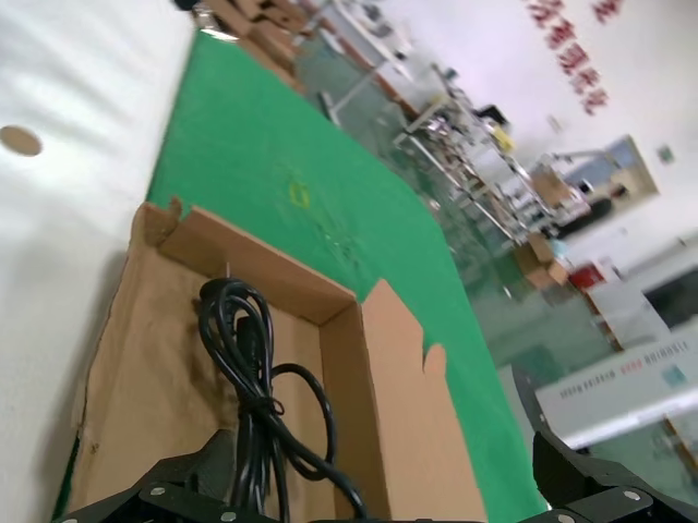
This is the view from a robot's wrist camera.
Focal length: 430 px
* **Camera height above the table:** 26cm
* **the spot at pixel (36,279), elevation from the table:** 0cm
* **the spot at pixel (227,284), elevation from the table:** 4cm
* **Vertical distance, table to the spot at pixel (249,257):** 4cm
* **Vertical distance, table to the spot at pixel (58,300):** 0cm
